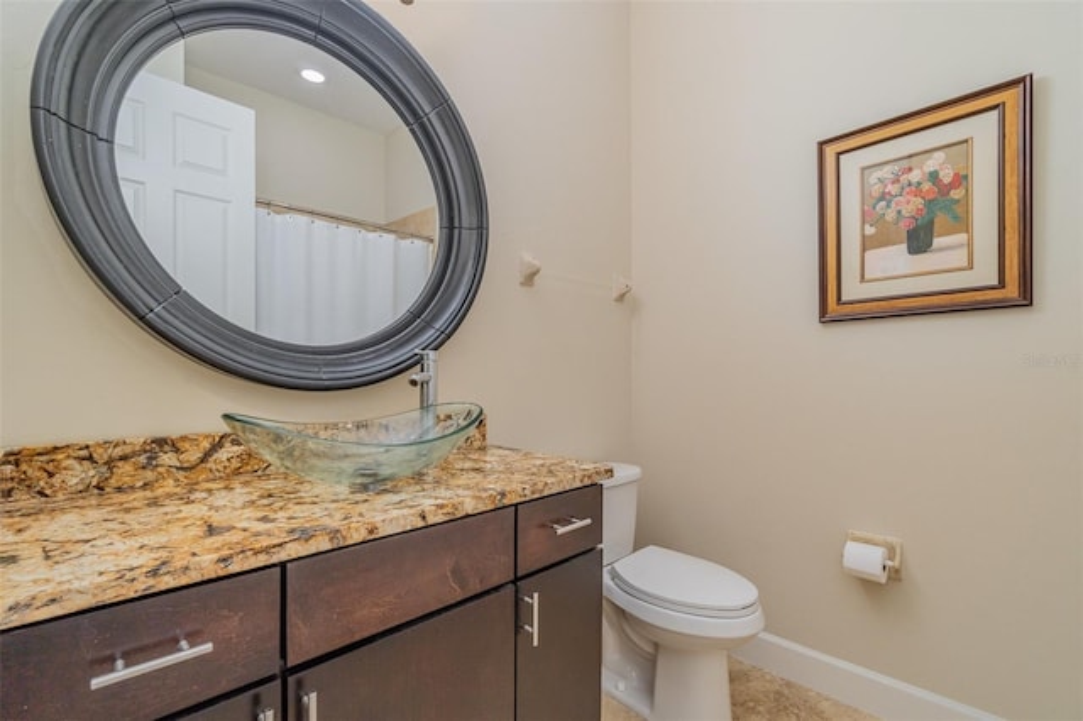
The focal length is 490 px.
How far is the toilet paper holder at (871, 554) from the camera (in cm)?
151.8
